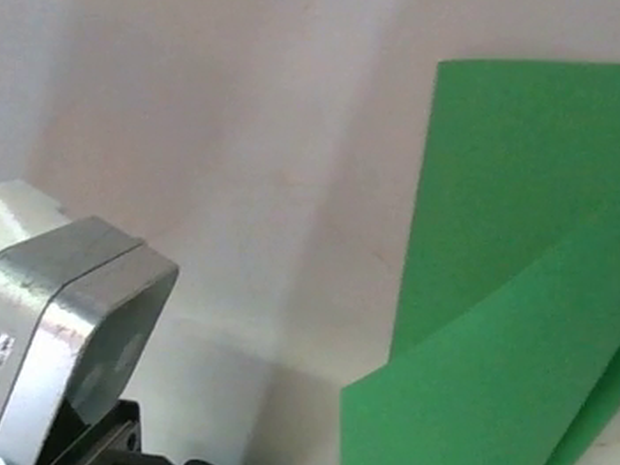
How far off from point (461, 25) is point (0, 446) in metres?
0.137

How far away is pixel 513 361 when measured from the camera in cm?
14.2

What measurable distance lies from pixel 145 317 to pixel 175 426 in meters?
0.107

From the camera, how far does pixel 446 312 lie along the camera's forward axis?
16.5cm

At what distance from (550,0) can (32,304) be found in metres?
0.123

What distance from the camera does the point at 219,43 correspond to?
239 millimetres

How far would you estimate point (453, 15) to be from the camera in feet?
0.569

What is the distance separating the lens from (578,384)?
0.445ft

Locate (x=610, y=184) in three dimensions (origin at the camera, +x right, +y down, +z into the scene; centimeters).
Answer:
(6.1, -0.9, 14.1)

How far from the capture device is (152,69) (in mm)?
268

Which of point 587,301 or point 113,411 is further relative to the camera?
point 113,411

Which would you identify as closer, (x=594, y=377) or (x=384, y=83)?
(x=594, y=377)

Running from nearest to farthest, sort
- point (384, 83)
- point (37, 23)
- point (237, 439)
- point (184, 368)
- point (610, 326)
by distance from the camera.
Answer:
point (610, 326)
point (384, 83)
point (237, 439)
point (184, 368)
point (37, 23)

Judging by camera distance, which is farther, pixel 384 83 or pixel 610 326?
pixel 384 83

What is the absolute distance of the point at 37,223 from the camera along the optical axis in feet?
0.506

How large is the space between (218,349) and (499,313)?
11.0 cm

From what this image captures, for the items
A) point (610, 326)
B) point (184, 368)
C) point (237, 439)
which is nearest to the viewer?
point (610, 326)

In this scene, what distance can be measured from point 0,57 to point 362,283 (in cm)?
28.0

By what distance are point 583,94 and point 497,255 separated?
0.125 ft

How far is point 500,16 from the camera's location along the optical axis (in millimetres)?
164

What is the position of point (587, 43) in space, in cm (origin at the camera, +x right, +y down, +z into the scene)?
(5.8, -3.9, 14.8)

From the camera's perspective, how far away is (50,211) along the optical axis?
0.524 ft

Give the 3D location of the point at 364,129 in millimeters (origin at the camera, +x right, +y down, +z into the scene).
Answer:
(15, -27, 190)
